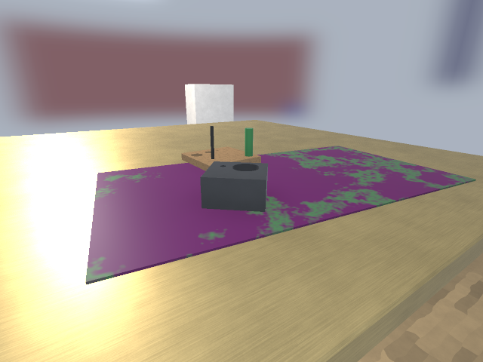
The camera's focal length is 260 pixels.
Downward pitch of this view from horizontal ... 19 degrees
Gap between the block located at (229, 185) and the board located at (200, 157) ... 6.4 centimeters
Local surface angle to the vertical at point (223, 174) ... 89 degrees
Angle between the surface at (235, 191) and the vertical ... 0 degrees
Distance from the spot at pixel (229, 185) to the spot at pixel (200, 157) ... 19.1 centimeters
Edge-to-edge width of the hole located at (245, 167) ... 3.3 centimeters
